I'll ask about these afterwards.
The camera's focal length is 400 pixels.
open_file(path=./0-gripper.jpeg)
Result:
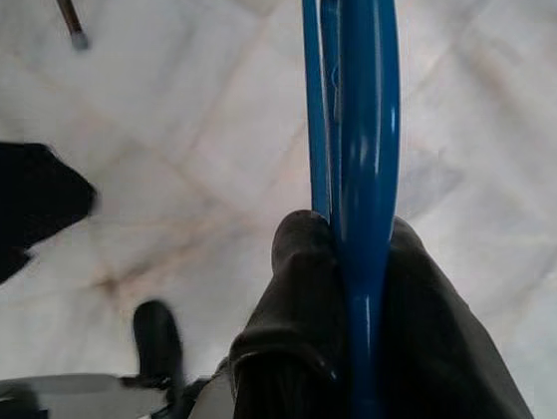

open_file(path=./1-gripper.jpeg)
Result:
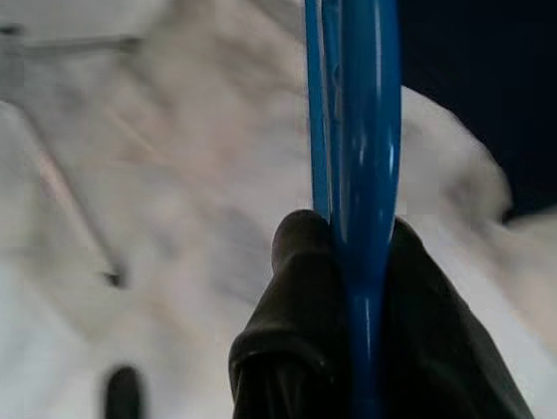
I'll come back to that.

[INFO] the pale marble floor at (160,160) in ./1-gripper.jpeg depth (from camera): 760 mm
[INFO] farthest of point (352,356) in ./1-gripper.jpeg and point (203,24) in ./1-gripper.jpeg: point (203,24) in ./1-gripper.jpeg
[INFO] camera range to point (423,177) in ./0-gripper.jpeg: 658 mm
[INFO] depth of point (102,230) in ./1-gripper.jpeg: 733 mm
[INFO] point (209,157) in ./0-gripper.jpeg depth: 674 mm
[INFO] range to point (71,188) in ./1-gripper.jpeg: 757 mm
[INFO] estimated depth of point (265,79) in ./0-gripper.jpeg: 673 mm
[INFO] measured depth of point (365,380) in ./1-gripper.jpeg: 63 mm
